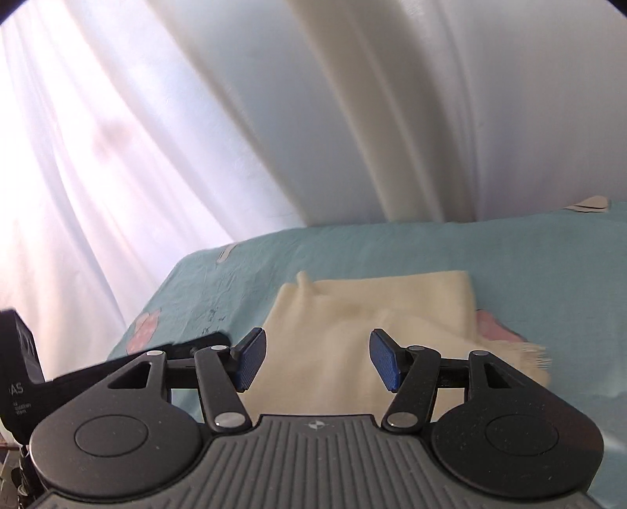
depth check: the surface at (519,159) beyond the surface at (73,236)?
No.

Distance from the surface at (519,159) to the surface at (235,479), in cm? Tell me briefly.
approx 42.9 cm

Is the surface at (223,79) at less than 15 cm from the camera?
No.

